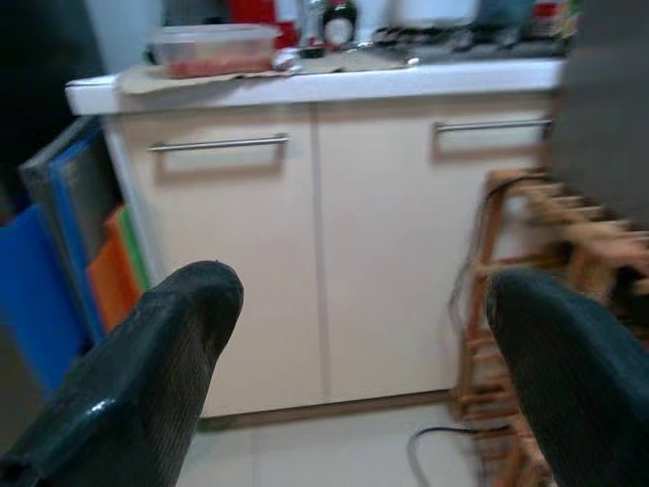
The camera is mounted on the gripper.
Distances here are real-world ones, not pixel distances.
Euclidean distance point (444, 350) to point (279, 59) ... 654 mm.
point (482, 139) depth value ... 648 mm.
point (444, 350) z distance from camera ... 880 mm.
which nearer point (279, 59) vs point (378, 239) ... Point (279, 59).
